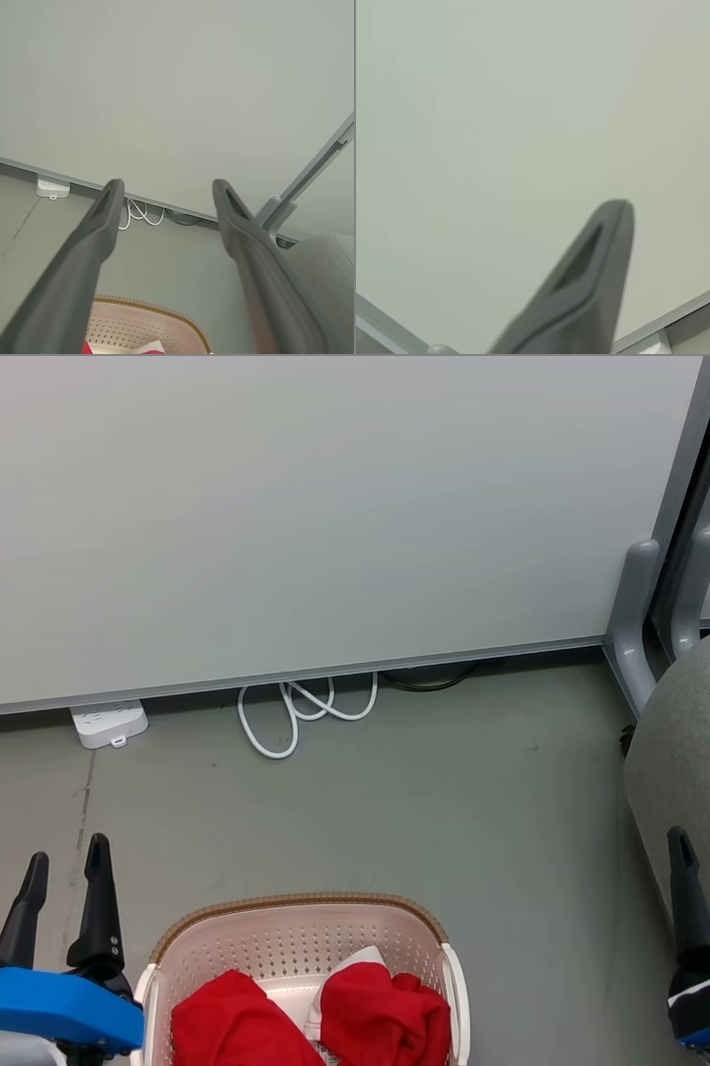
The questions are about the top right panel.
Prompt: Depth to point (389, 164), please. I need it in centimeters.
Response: ~82.5 cm.

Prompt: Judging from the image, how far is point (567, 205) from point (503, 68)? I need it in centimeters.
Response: ~19.7 cm.

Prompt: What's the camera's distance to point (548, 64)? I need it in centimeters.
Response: ~69.2 cm.

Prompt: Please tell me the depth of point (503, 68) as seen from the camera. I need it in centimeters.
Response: ~71.0 cm.

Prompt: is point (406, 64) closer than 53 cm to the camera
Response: No.

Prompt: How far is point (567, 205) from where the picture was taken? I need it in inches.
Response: ~31.0 in.

